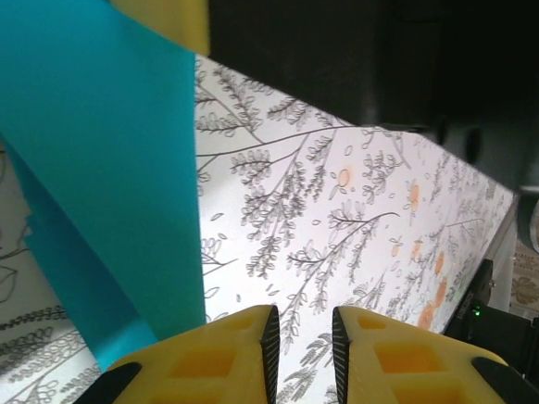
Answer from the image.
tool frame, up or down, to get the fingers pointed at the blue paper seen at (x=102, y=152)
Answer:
Up
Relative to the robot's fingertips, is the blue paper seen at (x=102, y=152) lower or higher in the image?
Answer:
Higher
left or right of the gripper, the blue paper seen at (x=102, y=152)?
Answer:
Left
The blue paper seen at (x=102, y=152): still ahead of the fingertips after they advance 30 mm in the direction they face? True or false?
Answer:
False
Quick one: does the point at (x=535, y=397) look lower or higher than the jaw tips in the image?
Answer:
Lower
